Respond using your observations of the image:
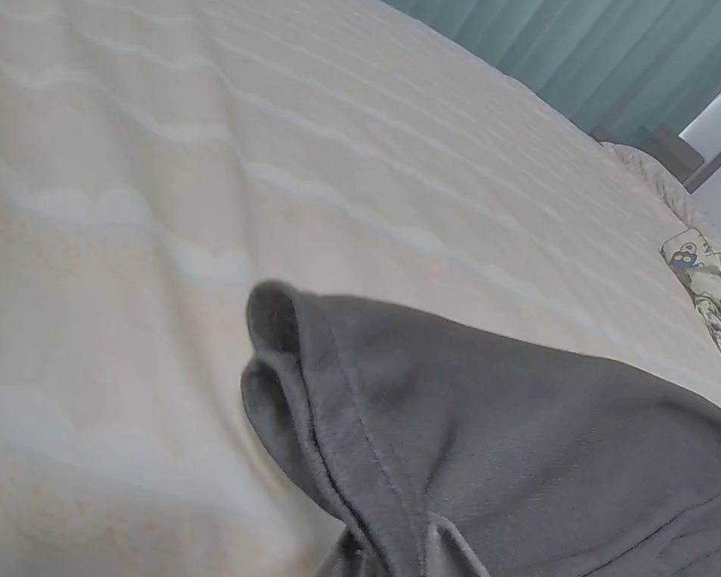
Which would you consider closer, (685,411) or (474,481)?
(474,481)

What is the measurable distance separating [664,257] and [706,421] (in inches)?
18.26

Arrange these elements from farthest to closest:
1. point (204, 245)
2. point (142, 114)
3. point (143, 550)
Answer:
point (142, 114) → point (204, 245) → point (143, 550)

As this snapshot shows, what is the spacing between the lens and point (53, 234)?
0.11 metres

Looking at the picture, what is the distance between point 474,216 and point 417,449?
7.76 inches

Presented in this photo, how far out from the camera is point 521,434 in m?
0.14

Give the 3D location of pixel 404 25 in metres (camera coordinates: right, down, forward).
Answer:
(0.087, -0.594, 0.792)

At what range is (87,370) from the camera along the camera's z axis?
93 millimetres

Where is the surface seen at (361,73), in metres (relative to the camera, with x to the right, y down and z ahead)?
(-0.002, -0.219, 0.376)

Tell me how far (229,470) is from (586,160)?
91.6cm

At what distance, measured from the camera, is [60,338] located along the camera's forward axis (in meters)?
0.09

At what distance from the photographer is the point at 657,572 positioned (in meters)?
0.12

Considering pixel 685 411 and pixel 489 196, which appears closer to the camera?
pixel 685 411

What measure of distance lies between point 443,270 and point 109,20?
0.29 meters

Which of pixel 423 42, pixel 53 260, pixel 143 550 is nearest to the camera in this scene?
pixel 143 550

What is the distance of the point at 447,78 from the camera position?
570 millimetres

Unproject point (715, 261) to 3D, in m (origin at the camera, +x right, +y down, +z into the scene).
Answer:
(0.570, -0.055, 0.487)

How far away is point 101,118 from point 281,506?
17.9 centimetres

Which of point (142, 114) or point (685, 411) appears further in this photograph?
point (685, 411)

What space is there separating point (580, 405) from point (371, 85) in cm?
33.6

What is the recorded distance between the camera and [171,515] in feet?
0.26

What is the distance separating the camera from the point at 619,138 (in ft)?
5.15

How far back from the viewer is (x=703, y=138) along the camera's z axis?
4.313ft
